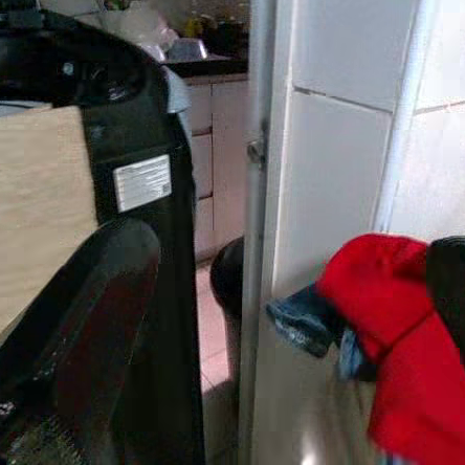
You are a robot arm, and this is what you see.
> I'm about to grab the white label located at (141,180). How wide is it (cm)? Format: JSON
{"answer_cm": 4}
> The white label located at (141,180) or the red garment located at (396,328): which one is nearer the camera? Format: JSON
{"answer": "red garment"}
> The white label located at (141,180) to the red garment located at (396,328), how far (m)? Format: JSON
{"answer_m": 0.27}
